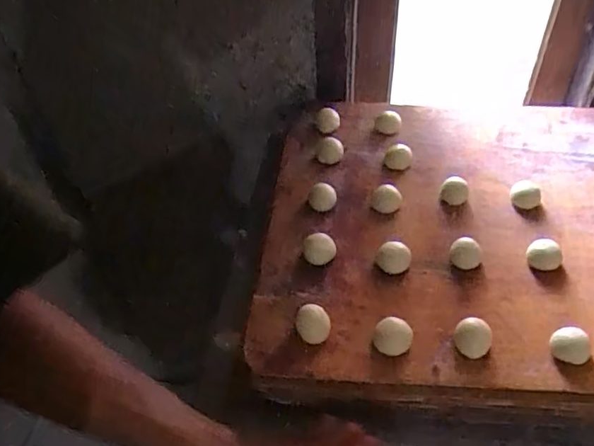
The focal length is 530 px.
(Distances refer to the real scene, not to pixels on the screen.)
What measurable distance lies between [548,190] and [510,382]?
0.857 ft

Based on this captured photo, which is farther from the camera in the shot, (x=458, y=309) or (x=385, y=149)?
(x=385, y=149)

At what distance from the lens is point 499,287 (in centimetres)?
52.9

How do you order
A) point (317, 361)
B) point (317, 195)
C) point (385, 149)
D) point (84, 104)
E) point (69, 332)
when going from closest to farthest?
1. point (69, 332)
2. point (317, 361)
3. point (84, 104)
4. point (317, 195)
5. point (385, 149)

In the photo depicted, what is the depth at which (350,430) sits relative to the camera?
0.460 metres

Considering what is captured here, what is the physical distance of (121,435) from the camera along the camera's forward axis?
1.424ft

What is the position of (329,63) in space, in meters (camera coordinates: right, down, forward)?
(0.053, -0.254, 0.848)

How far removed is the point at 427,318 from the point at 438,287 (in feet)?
0.135

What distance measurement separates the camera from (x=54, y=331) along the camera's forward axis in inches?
17.11

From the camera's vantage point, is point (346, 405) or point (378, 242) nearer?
point (346, 405)

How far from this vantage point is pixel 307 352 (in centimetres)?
49.2

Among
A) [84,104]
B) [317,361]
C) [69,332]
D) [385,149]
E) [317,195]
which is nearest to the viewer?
[69,332]

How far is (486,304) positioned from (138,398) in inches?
12.96

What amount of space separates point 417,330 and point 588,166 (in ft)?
1.111

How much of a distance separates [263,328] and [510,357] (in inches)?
9.01

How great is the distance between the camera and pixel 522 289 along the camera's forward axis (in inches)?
20.73

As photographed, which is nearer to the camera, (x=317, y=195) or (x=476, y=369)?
(x=476, y=369)

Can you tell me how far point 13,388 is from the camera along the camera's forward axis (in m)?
0.429

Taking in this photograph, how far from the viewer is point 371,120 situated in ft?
2.428

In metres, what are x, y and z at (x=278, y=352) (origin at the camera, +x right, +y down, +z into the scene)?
(-0.017, 0.118, 0.491)

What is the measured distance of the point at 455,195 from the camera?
60.6 centimetres

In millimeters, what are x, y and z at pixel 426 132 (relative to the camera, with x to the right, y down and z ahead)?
(171, -120, 699)

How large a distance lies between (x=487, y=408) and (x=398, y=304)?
12.4 cm
